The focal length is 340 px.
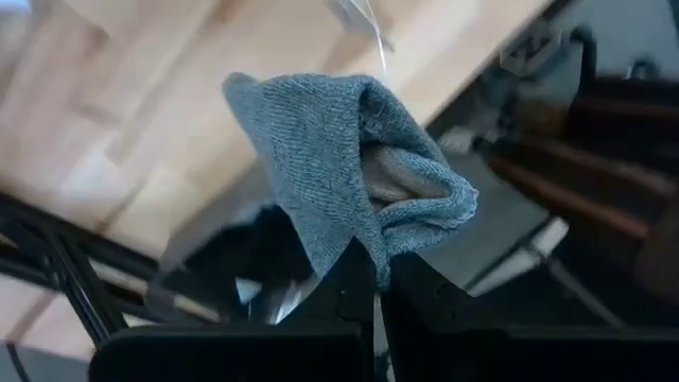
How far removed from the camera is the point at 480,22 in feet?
1.12

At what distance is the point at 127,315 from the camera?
1.293 feet

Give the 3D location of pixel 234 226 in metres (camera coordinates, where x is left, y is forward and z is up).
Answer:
(0.101, 0.326, -0.031)

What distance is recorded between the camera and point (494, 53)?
361 millimetres

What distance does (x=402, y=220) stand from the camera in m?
0.10

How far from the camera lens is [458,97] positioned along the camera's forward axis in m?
0.38

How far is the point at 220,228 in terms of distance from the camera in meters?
0.32

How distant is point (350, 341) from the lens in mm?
34

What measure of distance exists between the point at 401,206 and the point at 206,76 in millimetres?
270

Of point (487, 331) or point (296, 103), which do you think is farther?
point (296, 103)

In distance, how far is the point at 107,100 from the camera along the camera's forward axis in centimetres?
29.5

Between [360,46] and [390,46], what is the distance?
31 millimetres

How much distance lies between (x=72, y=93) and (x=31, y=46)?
0.04 m

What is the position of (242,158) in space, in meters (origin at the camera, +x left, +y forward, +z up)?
(0.102, 0.353, 0.036)

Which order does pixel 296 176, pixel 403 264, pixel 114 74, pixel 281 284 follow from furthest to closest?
pixel 281 284 > pixel 114 74 > pixel 296 176 > pixel 403 264

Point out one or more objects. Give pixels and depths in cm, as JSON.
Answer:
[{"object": "small blue-grey knit cloth", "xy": [340, 159], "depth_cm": 9.7}]

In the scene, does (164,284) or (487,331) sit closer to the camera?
(487,331)

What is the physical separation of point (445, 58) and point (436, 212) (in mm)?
299
